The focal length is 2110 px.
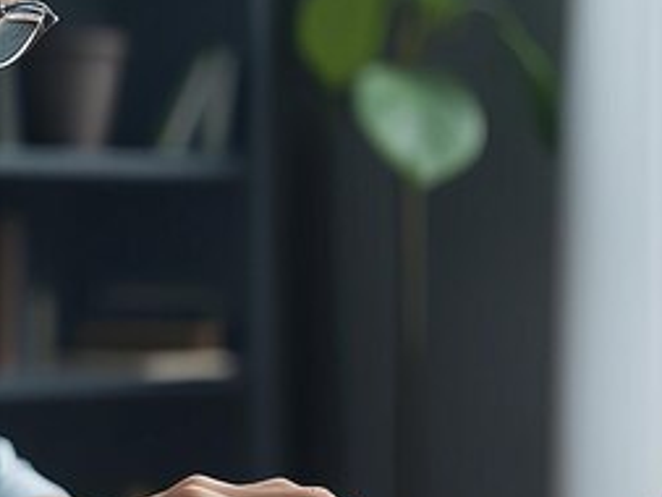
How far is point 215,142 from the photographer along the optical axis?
11.3 ft

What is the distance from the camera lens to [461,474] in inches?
146

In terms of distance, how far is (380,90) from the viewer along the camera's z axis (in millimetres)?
3272

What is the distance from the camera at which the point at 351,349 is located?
380 centimetres

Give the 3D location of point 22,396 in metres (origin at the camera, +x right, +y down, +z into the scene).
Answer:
(-0.46, 0.22, 3.11)

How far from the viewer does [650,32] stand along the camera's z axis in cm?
328

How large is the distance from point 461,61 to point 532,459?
701 millimetres

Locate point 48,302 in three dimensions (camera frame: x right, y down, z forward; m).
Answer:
(-0.44, 0.08, 3.27)

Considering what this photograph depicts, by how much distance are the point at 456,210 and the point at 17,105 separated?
0.84 meters

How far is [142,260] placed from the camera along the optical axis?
11.6ft

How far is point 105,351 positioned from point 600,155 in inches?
33.0

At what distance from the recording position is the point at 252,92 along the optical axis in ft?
11.2

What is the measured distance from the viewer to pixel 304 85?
3778mm

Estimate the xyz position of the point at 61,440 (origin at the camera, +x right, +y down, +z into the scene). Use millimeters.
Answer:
(-447, 319, 3502)

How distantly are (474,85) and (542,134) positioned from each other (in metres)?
0.32

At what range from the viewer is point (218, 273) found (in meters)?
3.48

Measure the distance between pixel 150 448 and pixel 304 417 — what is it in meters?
0.32

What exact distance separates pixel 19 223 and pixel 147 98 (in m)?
0.41
